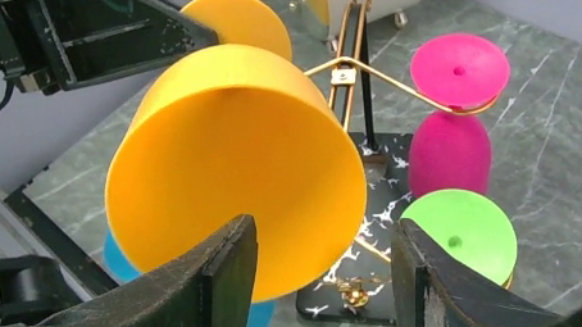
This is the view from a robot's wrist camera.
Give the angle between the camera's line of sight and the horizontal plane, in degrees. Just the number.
55

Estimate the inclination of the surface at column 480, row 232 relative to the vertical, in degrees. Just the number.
86

